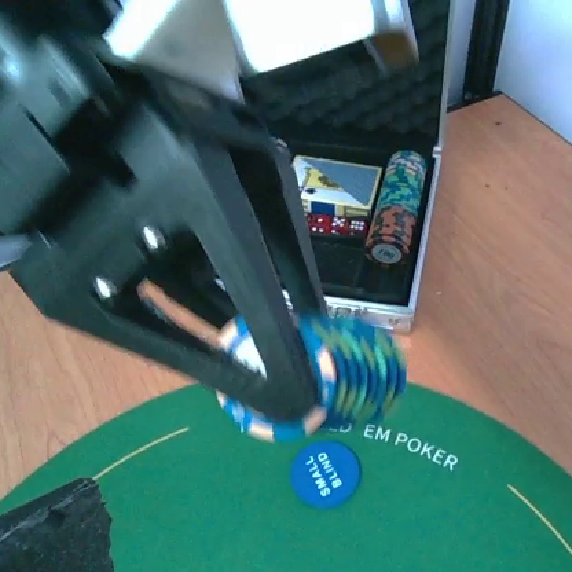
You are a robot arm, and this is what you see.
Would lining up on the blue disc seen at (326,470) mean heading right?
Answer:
No
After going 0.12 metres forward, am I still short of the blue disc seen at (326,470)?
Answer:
Yes
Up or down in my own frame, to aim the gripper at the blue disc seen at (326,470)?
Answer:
Down
